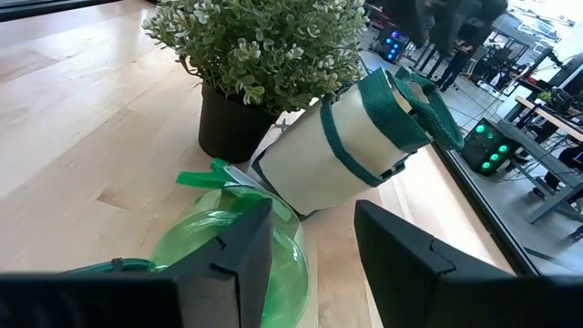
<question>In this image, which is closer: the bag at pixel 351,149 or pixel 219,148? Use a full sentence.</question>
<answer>Comparing how far the bag at pixel 351,149 and pixel 219,148 are from the camera, the nearer is the bag at pixel 351,149.</answer>
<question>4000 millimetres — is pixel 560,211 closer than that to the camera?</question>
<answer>Yes</answer>
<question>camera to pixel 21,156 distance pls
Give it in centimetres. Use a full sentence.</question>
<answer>Relative to the camera, pixel 21,156 sits at a depth of 22.6 centimetres.</answer>
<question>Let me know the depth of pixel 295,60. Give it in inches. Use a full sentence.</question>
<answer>The estimated depth of pixel 295,60 from the camera is 8.9 inches.</answer>
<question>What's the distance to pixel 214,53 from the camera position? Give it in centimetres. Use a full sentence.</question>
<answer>In this image, the depth of pixel 214,53 is roughly 21.3 centimetres.</answer>
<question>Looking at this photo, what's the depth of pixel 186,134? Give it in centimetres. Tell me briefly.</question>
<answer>The camera is separated from pixel 186,134 by 32.9 centimetres.</answer>
